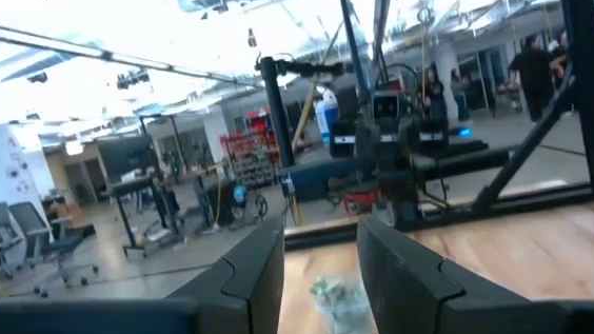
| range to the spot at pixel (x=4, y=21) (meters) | 2.98 |
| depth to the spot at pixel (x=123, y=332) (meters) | 0.03 |
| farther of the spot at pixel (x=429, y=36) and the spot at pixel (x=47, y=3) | spot at pixel (x=429, y=36) |
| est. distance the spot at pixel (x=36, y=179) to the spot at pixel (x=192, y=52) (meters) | 2.37 |
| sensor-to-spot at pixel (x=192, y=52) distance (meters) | 4.08 |
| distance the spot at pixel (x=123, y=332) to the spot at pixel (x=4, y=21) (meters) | 4.14 |
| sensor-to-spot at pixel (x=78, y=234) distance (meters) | 3.68 |
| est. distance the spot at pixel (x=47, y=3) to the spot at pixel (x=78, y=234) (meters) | 2.32 |
